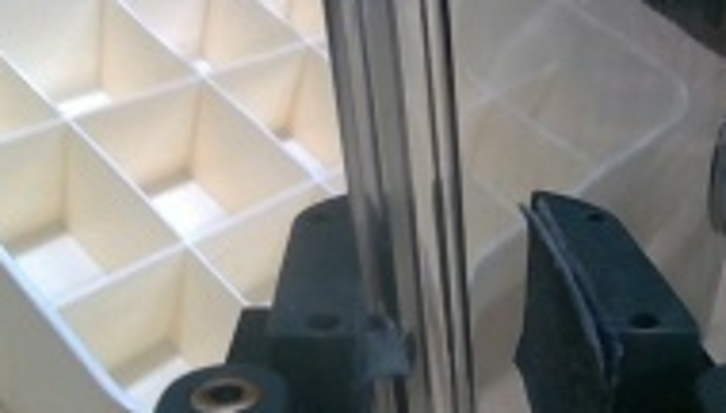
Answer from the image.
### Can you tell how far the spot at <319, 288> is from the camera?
8.5 cm

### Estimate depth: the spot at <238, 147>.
30.8 cm

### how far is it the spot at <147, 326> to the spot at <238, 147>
8.0 cm

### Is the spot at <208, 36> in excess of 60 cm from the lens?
no

